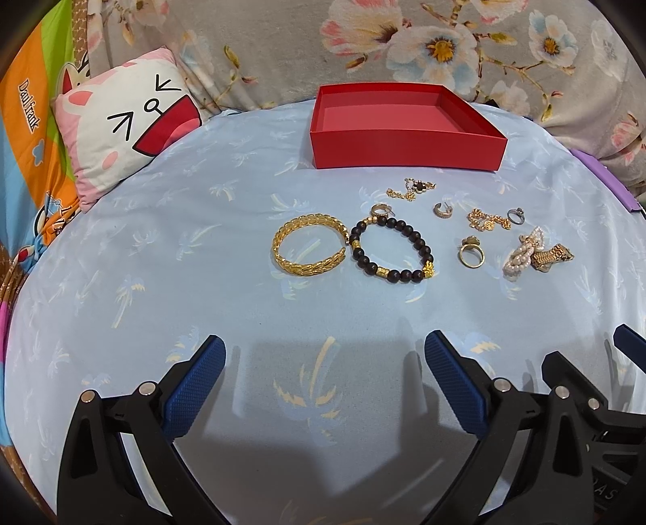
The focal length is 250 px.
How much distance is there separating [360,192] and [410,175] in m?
0.07

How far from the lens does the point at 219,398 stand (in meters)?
0.11

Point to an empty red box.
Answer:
(406,127)

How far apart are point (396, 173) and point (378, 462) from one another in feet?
0.86

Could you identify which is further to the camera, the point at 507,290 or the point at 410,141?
the point at 410,141

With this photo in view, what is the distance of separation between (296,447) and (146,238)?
9.82 inches

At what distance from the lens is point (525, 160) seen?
283 mm

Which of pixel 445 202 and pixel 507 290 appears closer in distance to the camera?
pixel 507 290

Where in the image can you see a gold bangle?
(309, 250)

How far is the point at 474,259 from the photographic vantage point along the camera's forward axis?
0.17 m

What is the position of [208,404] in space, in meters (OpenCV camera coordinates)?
(-0.064, 0.080, 0.111)

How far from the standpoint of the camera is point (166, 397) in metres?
0.06

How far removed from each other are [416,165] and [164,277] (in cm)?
28.9

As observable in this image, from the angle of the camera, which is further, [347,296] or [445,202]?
[445,202]

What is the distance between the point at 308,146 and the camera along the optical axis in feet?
1.08

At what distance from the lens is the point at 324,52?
16.06 inches

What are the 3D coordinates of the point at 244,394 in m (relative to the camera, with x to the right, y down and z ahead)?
(-0.043, 0.072, 0.116)

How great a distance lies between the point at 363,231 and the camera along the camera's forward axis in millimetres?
194

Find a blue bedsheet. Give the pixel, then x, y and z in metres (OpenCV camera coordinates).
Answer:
[162,242], at (-0.162, -0.019, 0.212)

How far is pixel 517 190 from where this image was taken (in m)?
0.23
